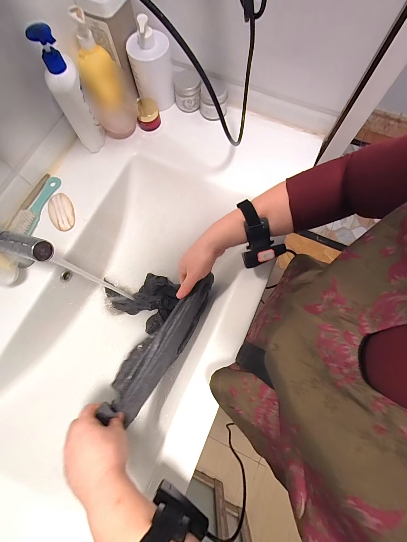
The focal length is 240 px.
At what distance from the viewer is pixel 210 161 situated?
1.747 ft

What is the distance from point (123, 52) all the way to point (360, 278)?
1.952ft

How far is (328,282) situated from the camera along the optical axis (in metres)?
0.208

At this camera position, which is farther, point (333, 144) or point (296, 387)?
point (333, 144)

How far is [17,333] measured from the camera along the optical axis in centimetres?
48.1

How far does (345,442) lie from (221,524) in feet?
3.455

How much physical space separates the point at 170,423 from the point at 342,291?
346 mm

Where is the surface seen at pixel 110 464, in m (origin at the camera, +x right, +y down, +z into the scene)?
(-0.105, 0.218, 0.273)

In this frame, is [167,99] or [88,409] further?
[167,99]

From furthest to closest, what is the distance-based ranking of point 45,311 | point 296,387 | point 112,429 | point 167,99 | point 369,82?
1. point 167,99
2. point 45,311
3. point 369,82
4. point 112,429
5. point 296,387

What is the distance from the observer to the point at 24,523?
35.6 centimetres

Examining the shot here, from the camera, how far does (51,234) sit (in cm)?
47.7

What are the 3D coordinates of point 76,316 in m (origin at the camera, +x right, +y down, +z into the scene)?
(-0.311, 0.112, 0.591)

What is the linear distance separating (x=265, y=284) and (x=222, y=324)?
4.21 inches

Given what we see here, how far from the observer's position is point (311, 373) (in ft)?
0.613

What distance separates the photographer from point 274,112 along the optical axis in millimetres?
533

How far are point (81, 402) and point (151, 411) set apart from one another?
0.149 m

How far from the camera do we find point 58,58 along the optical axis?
1.311 feet

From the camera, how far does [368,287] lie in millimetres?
183

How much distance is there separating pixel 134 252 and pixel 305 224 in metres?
0.411

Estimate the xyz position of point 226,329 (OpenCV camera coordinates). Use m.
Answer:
(0.041, 0.103, 0.425)

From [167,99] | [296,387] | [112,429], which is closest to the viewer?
[296,387]

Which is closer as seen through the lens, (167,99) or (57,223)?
(57,223)
